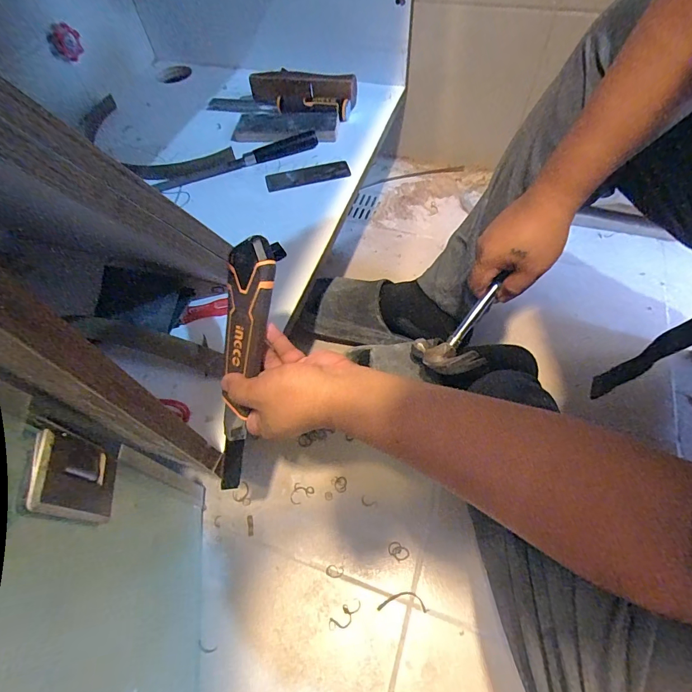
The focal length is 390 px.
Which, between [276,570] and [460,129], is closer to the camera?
[276,570]

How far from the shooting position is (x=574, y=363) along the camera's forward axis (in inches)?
24.37

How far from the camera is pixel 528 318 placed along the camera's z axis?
2.163ft

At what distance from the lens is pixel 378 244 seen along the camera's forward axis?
777mm

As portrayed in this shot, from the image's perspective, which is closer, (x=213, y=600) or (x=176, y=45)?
(x=213, y=600)

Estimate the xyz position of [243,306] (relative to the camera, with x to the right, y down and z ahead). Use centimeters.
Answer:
(-9.2, -3.5, 34.9)

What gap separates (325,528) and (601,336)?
1.742 ft

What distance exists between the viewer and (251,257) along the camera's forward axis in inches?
13.33

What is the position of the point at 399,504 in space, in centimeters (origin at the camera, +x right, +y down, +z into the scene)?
(7.3, 21.3, 52.5)

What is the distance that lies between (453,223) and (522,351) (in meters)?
0.365

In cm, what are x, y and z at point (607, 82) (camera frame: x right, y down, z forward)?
(23.2, -23.4, 34.6)

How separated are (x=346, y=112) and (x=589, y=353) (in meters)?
0.595

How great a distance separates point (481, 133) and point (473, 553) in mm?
811

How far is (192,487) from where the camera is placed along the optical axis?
525 mm

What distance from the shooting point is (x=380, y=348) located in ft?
1.824

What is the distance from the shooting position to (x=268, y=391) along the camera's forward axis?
314mm

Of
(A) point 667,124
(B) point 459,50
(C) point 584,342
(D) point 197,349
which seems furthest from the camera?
(B) point 459,50

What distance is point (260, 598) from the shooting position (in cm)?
47.7

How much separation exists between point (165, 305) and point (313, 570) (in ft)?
1.240

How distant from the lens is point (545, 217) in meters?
0.379

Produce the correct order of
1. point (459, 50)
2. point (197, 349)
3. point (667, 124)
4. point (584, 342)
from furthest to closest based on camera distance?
1. point (459, 50)
2. point (584, 342)
3. point (197, 349)
4. point (667, 124)

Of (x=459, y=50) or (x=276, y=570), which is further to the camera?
(x=459, y=50)

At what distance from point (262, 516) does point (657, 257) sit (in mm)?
809
